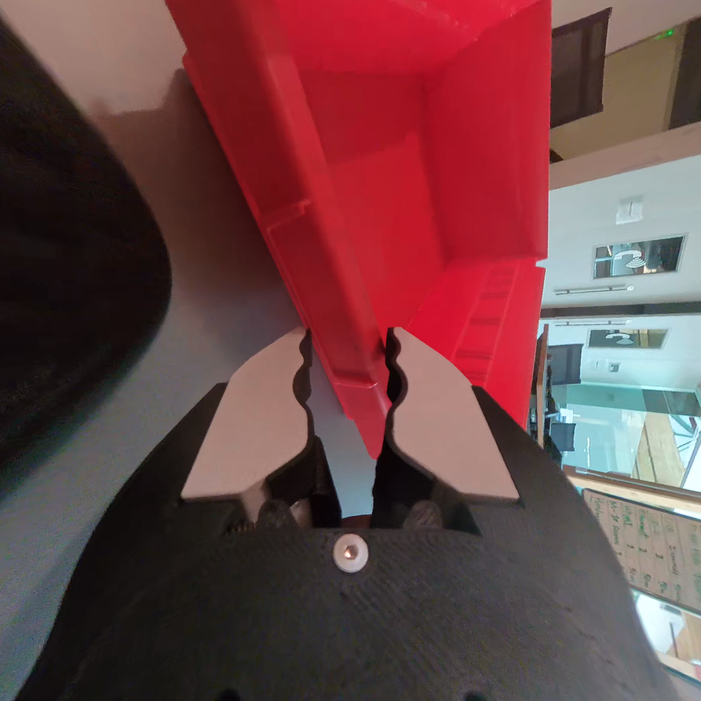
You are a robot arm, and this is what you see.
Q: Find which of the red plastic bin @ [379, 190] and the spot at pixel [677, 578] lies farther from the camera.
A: the spot at pixel [677, 578]
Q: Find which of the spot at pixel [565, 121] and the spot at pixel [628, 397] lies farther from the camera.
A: the spot at pixel [628, 397]
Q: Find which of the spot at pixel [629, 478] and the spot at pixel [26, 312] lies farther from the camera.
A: the spot at pixel [629, 478]
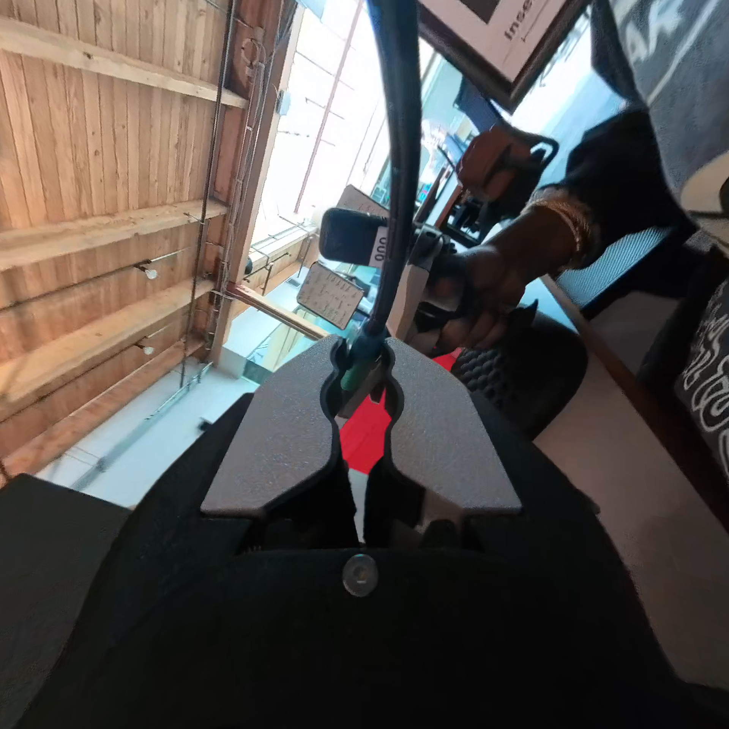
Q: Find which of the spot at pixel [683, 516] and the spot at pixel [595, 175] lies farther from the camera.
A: the spot at pixel [595, 175]
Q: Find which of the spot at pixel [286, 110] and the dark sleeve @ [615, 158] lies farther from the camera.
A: the spot at pixel [286, 110]
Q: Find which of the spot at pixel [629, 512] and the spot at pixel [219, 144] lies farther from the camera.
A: the spot at pixel [219, 144]
